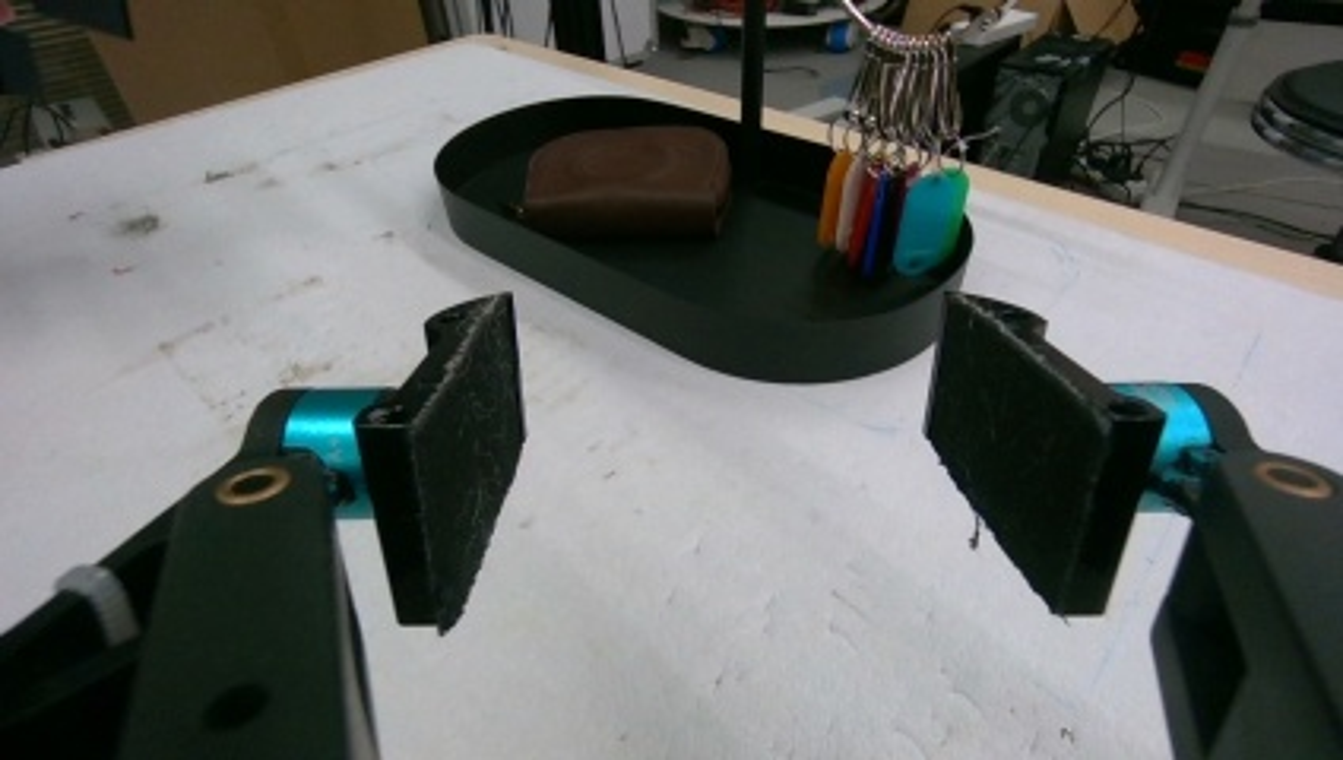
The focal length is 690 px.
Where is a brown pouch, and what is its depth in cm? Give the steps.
Location: (635, 182)
Endpoints: (527, 182), (730, 182)
Span in the image = 730 - 527 = 203 px
Real span ≈ 10.5 cm
Depth = focal length * real span / span in the image = 690 * 10.5 / 203 = 35.7 cm
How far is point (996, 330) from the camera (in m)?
0.09
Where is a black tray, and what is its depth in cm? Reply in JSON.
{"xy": [742, 283], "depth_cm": 32.2}
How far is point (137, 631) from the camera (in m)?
0.07
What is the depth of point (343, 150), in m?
0.47
